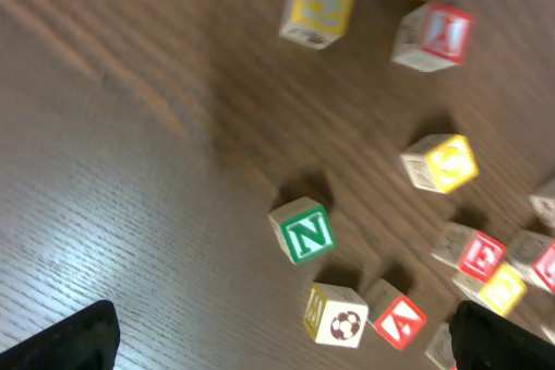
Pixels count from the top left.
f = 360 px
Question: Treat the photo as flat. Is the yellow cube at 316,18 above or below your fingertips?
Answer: The yellow cube at 316,18 appears above the fingertips in the photo.

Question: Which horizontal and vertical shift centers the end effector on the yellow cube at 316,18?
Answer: Move 20 millimetres to the right and 75 millimetres up.

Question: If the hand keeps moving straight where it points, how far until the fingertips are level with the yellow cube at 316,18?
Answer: The yellow cube at 316,18: 146 millimetres.

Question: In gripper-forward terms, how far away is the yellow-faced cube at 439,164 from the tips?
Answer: Around 140 millimetres forward.

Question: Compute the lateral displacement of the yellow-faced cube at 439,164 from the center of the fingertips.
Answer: I'd say 101 millimetres to the right.

